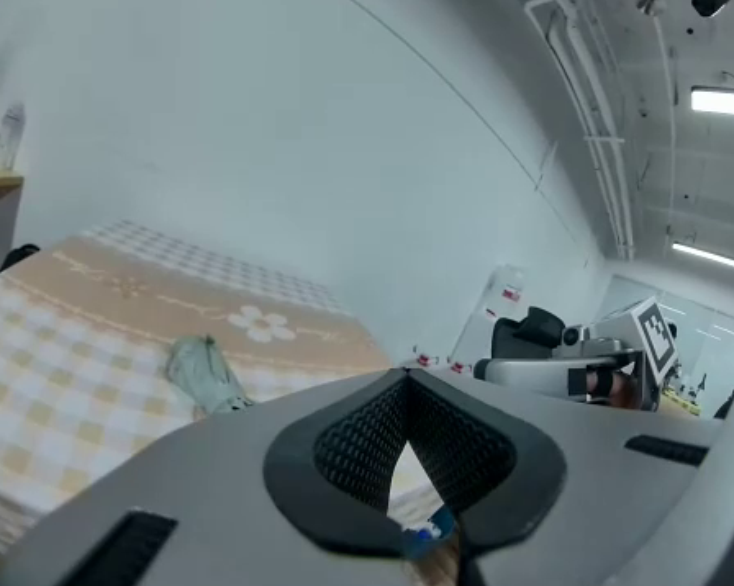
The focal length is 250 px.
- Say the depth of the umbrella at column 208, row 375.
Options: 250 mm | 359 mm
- 359 mm
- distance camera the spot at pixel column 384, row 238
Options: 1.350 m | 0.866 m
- 1.350 m
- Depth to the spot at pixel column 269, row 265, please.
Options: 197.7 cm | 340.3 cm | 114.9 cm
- 114.9 cm
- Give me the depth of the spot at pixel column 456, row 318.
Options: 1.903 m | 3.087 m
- 1.903 m
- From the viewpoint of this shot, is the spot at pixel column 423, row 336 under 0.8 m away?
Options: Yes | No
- No
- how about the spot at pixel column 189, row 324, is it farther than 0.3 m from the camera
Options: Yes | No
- Yes
